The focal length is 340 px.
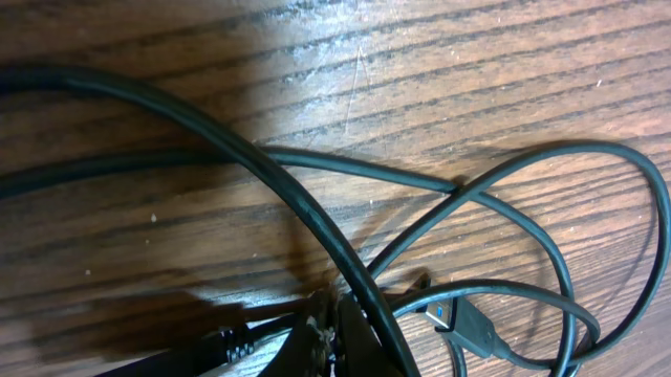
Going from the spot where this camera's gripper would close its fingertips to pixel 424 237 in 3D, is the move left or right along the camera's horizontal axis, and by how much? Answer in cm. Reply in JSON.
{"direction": "right", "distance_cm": 2.9}

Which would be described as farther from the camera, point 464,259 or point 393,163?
point 464,259

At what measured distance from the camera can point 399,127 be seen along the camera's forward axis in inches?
3.59

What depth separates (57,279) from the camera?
0.077m

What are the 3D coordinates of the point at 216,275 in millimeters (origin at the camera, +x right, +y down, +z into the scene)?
(-32, 23, 90)

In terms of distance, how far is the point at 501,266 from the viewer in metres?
0.128

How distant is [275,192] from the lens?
8.7 centimetres

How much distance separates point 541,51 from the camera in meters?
0.097

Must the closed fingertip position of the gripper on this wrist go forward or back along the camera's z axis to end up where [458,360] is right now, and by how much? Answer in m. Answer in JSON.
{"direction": "forward", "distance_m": 0.041}

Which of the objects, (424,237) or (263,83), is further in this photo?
(424,237)

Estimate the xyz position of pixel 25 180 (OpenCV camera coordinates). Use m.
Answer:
(-0.062, -0.002, 0.068)

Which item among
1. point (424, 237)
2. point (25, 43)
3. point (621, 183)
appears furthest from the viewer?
point (621, 183)

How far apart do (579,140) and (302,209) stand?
10.0 cm

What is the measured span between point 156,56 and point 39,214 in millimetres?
42

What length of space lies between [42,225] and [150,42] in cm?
4.6

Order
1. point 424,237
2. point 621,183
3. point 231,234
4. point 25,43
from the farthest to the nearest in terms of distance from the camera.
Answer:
point 621,183
point 424,237
point 231,234
point 25,43

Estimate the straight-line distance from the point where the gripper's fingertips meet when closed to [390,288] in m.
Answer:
0.026

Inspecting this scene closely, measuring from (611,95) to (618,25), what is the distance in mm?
22

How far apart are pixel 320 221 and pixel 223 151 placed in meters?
0.028

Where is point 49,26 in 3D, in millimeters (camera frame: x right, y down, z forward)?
(-52, -29, 61)

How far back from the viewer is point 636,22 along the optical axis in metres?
0.104

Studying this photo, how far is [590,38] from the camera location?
0.331 feet

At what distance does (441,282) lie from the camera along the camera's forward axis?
120mm

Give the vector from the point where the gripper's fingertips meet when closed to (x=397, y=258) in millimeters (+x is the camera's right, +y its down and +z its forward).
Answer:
(21, -12, 14)

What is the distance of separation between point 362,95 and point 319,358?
6.0 centimetres

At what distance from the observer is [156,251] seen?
0.083m

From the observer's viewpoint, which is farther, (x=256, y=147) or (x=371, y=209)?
(x=371, y=209)
